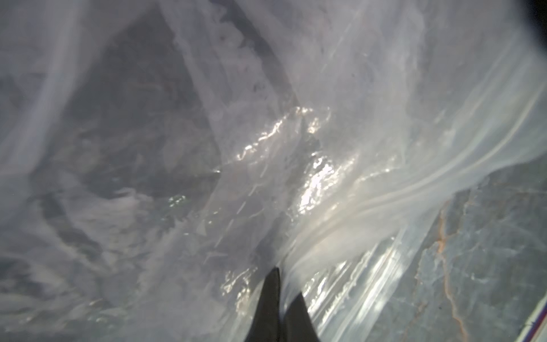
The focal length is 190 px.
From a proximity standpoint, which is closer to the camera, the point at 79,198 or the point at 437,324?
the point at 79,198

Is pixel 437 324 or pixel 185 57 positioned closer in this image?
pixel 185 57

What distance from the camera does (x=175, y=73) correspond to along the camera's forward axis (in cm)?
10.0

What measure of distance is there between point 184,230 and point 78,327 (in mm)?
76

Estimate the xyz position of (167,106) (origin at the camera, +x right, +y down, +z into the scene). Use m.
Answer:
(-0.056, -0.031, 0.101)

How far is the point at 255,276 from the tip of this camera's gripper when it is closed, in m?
0.021

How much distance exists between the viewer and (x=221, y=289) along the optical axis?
0.110 meters

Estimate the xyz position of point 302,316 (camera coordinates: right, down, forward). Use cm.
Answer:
(1.0, 4.6, 6.3)

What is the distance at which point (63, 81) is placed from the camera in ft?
0.316

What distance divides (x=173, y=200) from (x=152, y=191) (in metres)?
0.012

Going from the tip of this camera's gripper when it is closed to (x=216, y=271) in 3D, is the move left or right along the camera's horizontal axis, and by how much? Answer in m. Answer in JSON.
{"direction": "left", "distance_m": 0.033}

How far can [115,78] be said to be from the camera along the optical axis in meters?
0.098

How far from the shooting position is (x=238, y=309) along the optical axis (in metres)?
0.111

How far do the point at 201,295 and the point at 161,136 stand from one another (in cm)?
8.7

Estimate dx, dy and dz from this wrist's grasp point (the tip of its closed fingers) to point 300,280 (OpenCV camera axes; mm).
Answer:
(15, 11, 17)

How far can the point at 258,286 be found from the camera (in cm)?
11.1

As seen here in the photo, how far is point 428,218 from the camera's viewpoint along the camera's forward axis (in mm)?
118

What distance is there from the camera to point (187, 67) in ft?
0.329

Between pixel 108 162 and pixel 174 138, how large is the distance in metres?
0.036

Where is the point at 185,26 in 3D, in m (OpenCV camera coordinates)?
(-0.046, -0.069, 0.099)

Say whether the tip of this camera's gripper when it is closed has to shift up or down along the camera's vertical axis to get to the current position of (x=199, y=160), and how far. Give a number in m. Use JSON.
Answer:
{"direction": "up", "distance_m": 0.055}

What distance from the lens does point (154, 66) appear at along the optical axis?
0.099 metres

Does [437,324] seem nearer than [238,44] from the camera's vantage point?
No

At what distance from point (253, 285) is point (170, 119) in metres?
0.098

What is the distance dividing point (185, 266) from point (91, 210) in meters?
0.056
